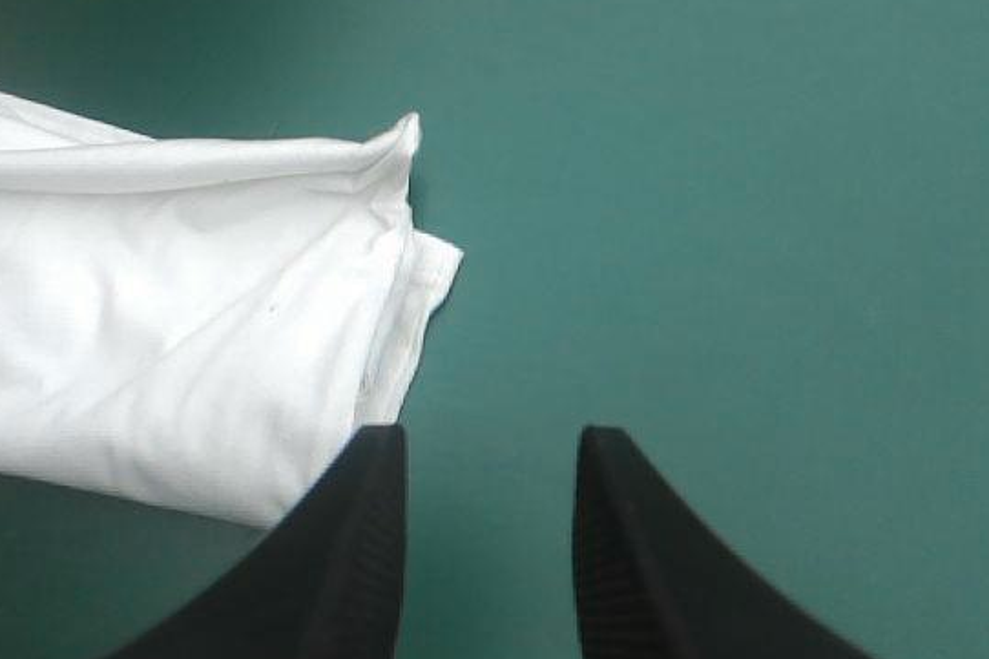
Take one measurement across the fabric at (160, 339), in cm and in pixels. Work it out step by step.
Real span ≈ 14.9 cm
Edge pixels: (144, 501), (182, 138)
Span in pixels = √((182 - 144)² + (501 - 138)²) = 365 px
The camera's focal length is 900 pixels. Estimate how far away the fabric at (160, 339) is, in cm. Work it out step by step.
Depth = focal length · real span / span in pixels = 900 · 14.9 / 365 = 36.7 cm
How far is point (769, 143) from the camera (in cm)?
40.7
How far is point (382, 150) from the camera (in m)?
0.39
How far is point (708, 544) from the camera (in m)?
0.09
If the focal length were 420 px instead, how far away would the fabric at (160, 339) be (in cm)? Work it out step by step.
Depth = focal length · real span / span in pixels = 420 · 14.9 / 365 = 17.1 cm
